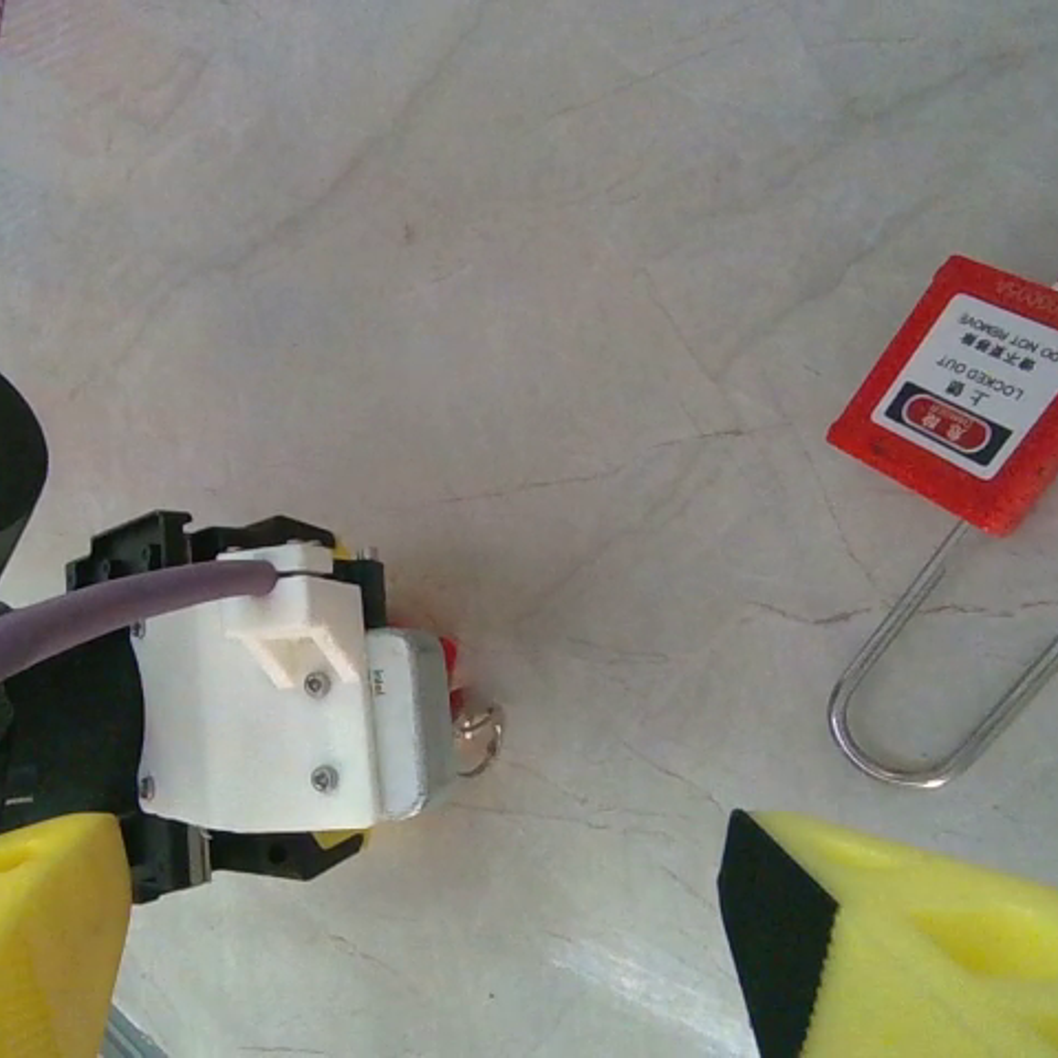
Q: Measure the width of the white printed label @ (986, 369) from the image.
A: 2.6 centimeters
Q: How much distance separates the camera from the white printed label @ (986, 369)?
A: 17.0 centimeters
